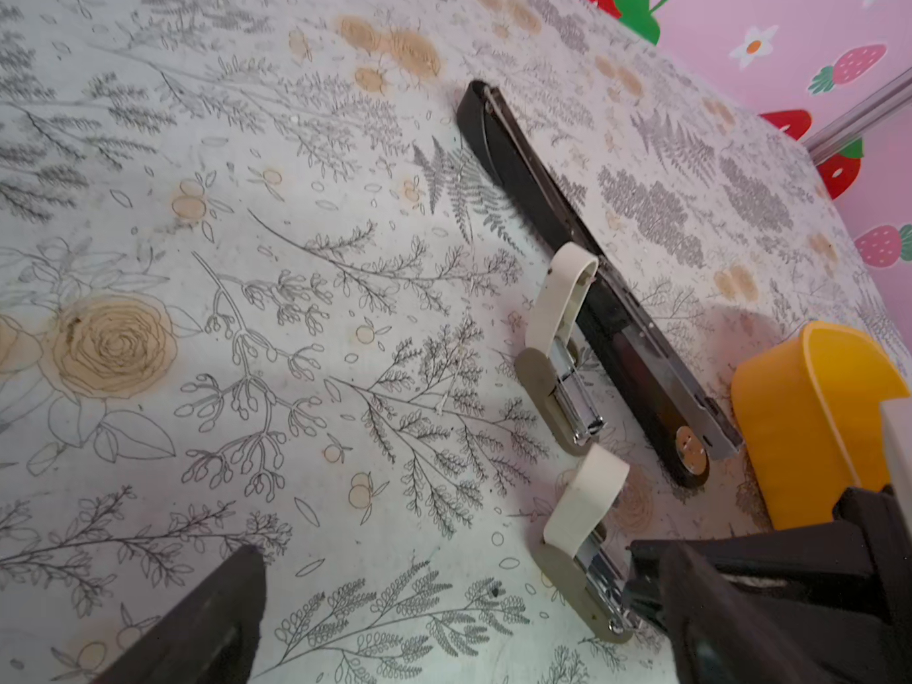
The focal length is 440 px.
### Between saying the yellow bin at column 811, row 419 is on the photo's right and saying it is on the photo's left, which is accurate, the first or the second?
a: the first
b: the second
a

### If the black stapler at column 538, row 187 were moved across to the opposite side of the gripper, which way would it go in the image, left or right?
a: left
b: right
a

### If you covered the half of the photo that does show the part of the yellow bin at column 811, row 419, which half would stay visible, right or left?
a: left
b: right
a

